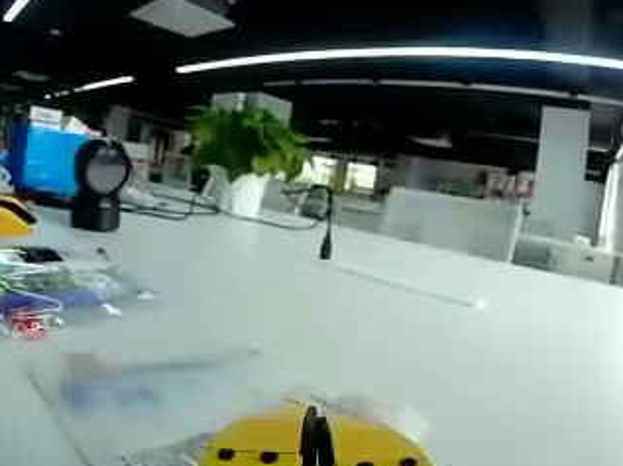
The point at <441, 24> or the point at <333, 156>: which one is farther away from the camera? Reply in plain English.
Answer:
Between the point at <441, 24> and the point at <333, 156>, the object deeper in the scene is the point at <333, 156>.
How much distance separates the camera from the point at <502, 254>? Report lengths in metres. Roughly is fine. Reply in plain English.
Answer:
The z-distance from the camera to the point at <502, 254> is 1.09 m.
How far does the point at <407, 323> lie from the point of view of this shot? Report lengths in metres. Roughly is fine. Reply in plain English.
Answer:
The depth of the point at <407, 323> is 0.38 m.
